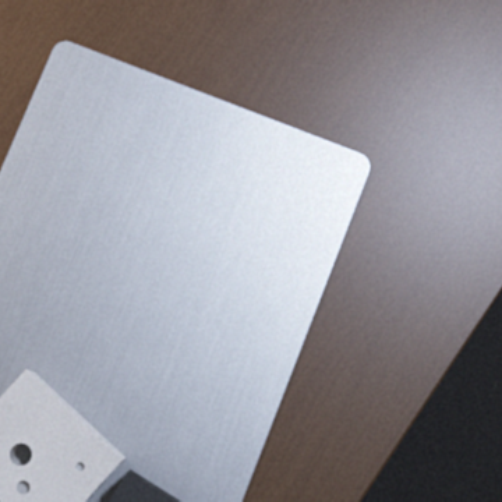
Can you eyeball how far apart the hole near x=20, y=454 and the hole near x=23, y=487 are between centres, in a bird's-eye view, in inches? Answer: About 0.9 in.
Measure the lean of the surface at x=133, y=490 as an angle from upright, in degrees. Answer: About 90°.
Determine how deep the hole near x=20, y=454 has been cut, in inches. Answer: About 1.0 in.
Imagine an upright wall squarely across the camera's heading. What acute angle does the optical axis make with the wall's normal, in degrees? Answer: About 81°.
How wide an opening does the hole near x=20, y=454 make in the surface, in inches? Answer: About 0.6 in.
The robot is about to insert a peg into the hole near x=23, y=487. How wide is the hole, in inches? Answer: About 0.4 in.
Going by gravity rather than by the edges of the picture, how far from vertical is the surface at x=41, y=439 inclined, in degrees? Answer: About 90°.
